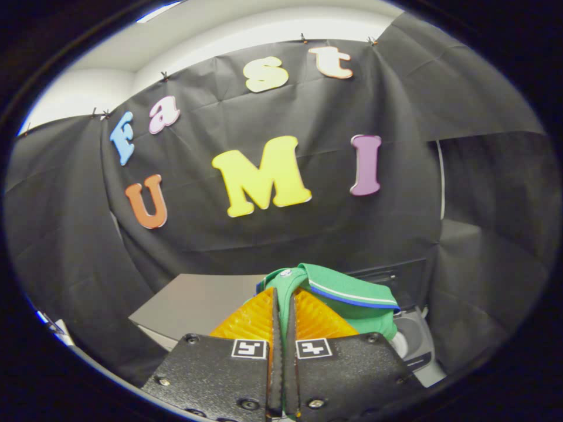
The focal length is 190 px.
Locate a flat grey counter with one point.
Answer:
(192, 302)

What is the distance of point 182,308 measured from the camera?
36.1cm

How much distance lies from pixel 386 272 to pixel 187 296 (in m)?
0.53

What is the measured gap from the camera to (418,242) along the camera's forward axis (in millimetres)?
690

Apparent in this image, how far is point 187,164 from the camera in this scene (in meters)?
0.77

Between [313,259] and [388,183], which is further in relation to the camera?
[313,259]

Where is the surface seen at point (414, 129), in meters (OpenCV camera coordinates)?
(0.585, -0.416, 0.596)

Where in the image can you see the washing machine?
(414, 337)

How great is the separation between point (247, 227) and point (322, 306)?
0.73 meters

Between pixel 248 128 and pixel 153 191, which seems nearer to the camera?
pixel 248 128

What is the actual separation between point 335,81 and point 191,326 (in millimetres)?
1094

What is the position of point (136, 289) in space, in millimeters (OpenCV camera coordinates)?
(-994, 611, 878)

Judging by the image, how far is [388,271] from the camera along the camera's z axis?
393mm

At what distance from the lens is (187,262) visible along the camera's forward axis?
898 millimetres

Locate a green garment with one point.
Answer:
[350, 302]

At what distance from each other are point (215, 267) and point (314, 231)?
542mm

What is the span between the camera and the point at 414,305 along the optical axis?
1.305 ft

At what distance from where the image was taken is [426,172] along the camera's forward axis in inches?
24.09

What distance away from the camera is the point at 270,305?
0.11 m

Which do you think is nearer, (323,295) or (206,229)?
(323,295)

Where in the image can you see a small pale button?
(285, 272)
